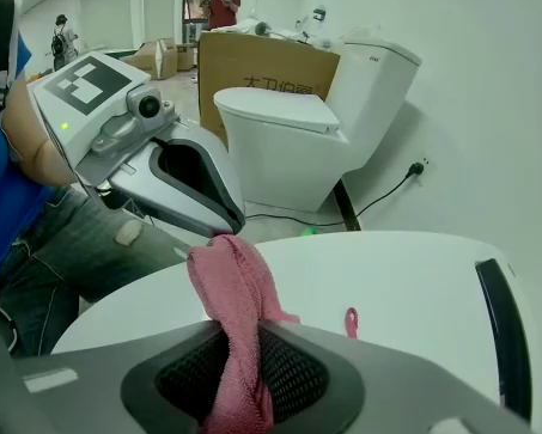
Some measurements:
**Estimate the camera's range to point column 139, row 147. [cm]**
11.4 cm.

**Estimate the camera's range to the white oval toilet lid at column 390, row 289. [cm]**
14.3 cm.

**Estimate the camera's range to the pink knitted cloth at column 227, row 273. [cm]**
10.7 cm.

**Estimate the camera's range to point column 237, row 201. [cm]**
13.4 cm.

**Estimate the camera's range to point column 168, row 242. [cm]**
31.8 cm.

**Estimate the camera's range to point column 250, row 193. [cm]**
80.7 cm.

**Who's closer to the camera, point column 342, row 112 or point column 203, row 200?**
Point column 203, row 200.

